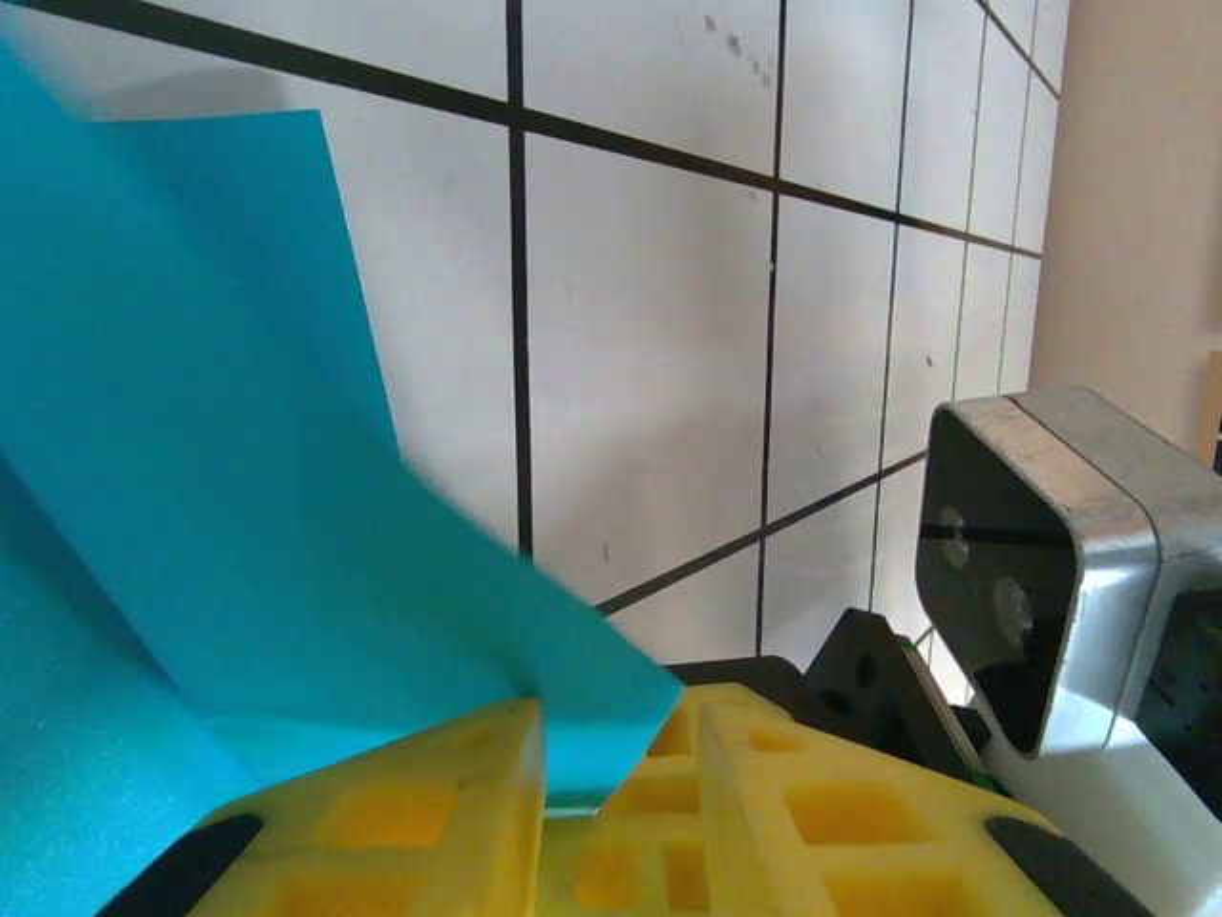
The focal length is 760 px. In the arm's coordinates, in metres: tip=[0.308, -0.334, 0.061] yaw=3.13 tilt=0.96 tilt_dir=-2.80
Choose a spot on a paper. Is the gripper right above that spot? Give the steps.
Paper: at (230, 478)
Going straight down, the gripper lands at: (374, 640)
Error right in the image ~ -0.026 m
Error up in the image ~ 0.033 m
Image right, in the arm's axes = (cos(yaw), sin(yaw)) = (cos(3.13), sin(3.13)) = (-1.000, 0.012)
Image up, in the arm's axes = (-sin(yaw), cos(yaw)) = (-0.012, -1.000)
Move = error right * image right + error up * image up = -0.026 * (-1.000, 0.012) + 0.033 * (-0.012, -1.000) = (0.026, -0.033) m
New position = tip + move = (0.308, -0.334) + (0.026, -0.033) = (0.334, -0.367) m
Length of the move = sqrt(0.026**2 + (-0.033)**2) = 0.042 m
Lined up (within 0.02 m)? 0.042 >= 0.02, so no
